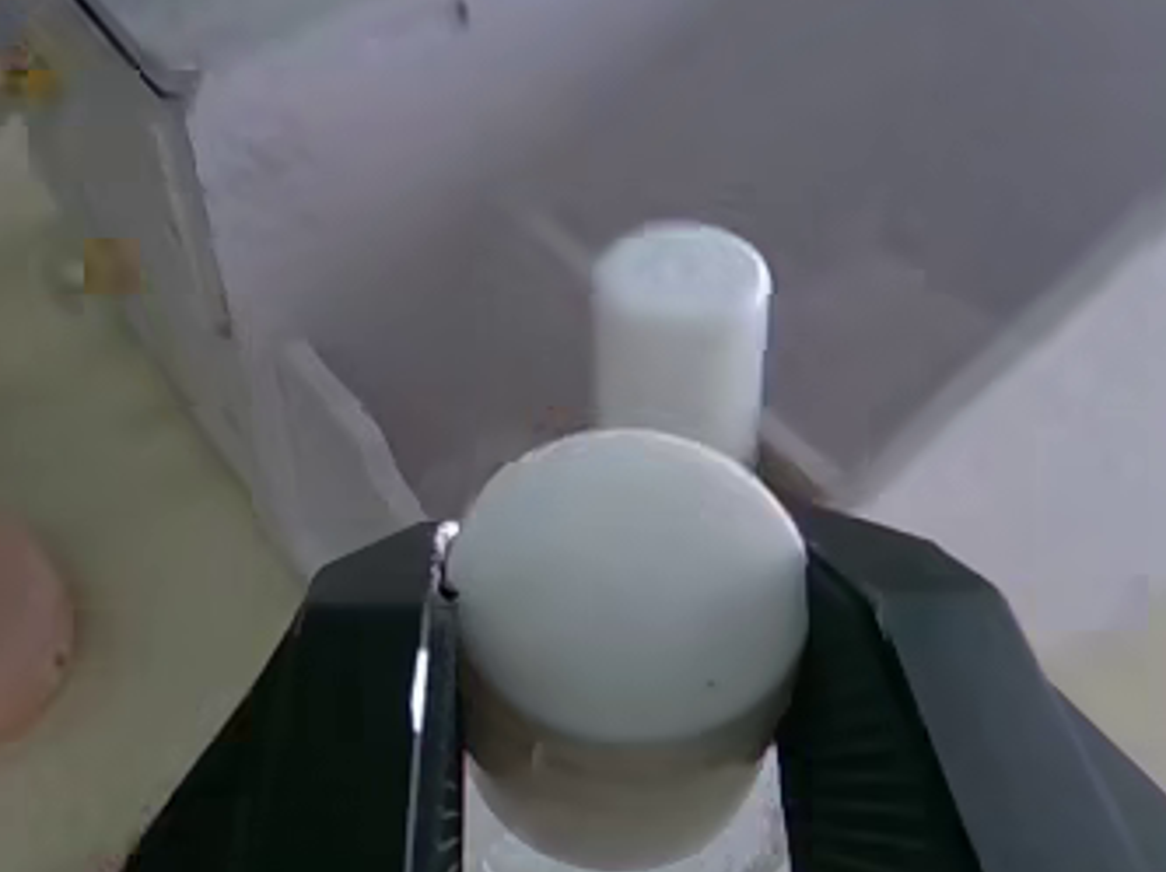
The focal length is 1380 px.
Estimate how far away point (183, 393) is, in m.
0.332
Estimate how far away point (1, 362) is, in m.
0.358
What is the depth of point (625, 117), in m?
0.279
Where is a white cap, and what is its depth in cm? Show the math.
Position in the image: (681, 288)
Opposite edges: (598, 331), (765, 346)
Apparent span = sqrt((765 - 598)^2 + (346 - 331)^2) = 168 px
Actual span: about 2.3 cm
Depth = focal length * actual span / apparent span = 1380 * 2.3 / 168 = 18.9 cm
